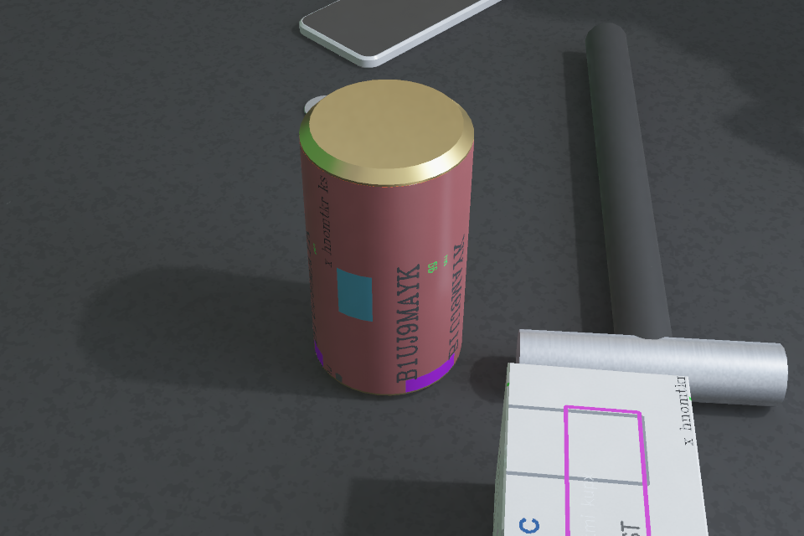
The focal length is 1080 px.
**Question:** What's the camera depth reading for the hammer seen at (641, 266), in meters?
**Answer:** 0.491

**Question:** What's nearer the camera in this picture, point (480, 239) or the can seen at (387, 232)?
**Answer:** can seen at (387, 232)

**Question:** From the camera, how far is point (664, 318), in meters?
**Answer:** 0.471

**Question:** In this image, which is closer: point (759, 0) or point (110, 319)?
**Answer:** point (110, 319)

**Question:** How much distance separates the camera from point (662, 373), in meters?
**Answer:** 0.449

